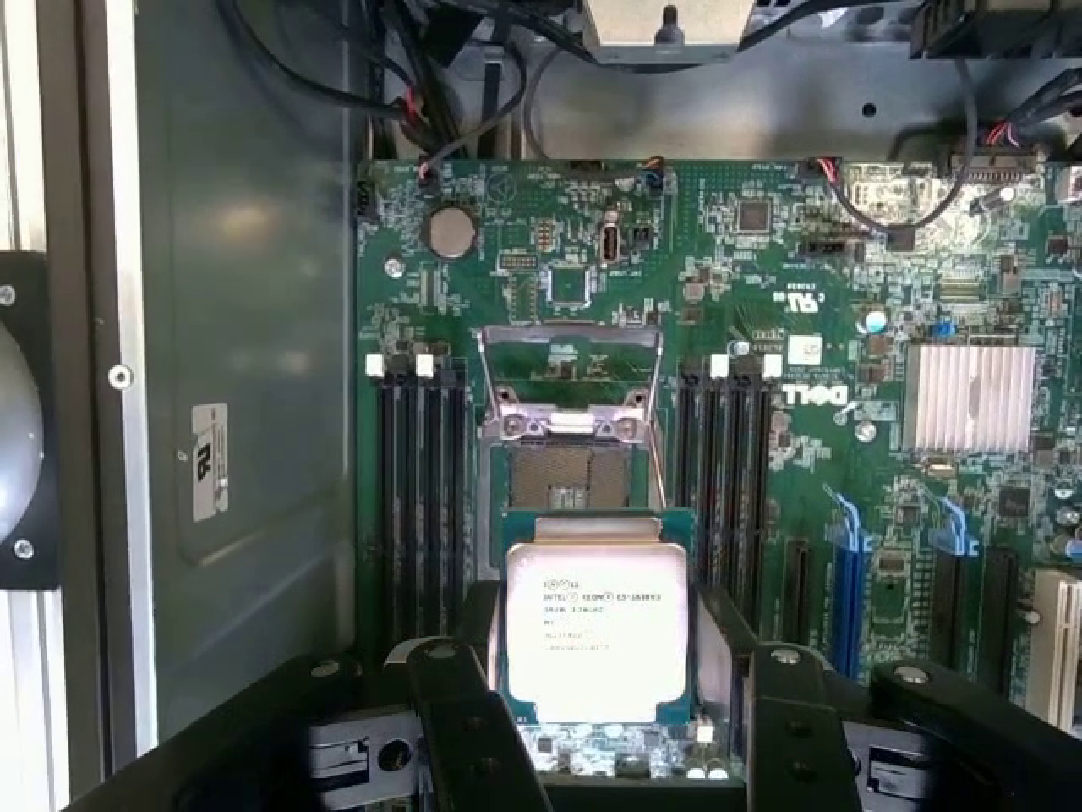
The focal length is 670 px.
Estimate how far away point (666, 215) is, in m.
0.267
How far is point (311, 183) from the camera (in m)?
0.235
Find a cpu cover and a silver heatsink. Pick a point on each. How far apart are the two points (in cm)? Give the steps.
Cpu cover: at (570, 386), depth ≈ 27.6 cm
Silver heatsink: at (967, 398), depth ≈ 25.4 cm
Gap in the image plane ≈ 15.2 cm
Depth gap = 27.6 - 25.4 = 2.2 cm
Total distance = √(gap in the image plane² + depth gap²) = √(15.2² + 2.2²) = 15.4 cm
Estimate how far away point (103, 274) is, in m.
0.128
